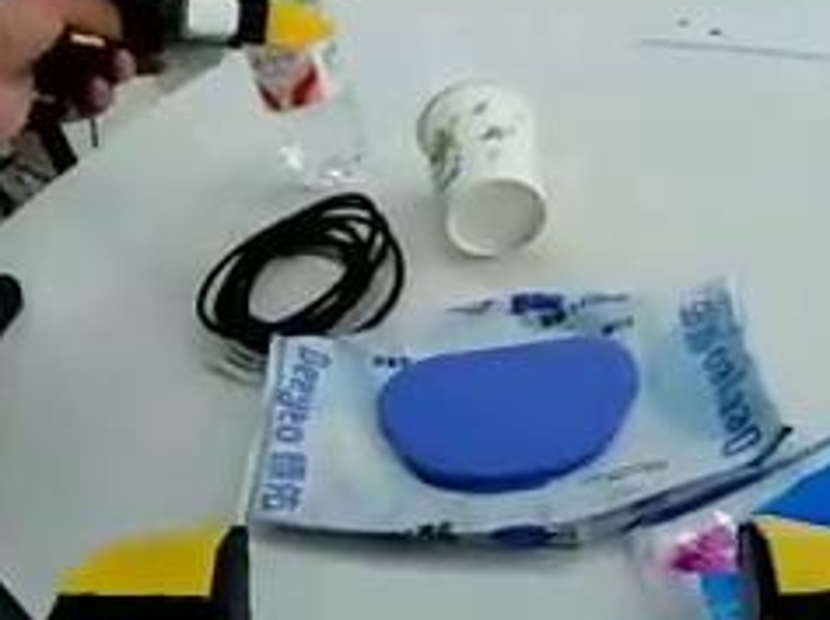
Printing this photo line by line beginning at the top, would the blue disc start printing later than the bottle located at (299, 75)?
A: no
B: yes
B

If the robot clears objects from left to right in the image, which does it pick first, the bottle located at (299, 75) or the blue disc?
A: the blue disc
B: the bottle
B

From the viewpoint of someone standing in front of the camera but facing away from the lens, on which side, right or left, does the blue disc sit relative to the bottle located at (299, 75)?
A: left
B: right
B

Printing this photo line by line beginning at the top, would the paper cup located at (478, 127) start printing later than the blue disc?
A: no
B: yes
A

